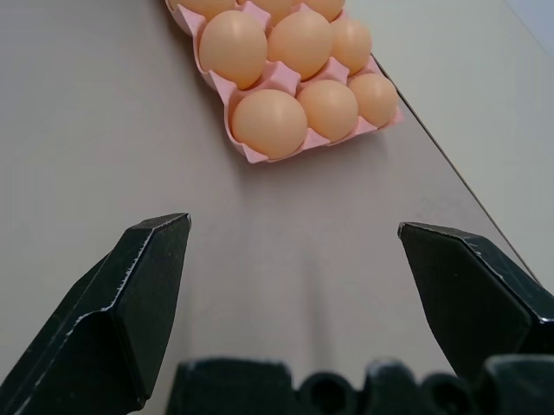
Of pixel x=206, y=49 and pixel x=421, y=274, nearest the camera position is pixel x=421, y=274.
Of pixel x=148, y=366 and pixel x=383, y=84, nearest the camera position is pixel x=148, y=366.
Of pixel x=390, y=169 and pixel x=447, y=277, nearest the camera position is pixel x=447, y=277.
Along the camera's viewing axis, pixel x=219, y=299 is 16.6 cm out.
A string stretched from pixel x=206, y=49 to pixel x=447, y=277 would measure 16.8 cm.
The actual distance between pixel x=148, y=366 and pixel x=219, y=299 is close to 9.9 cm.
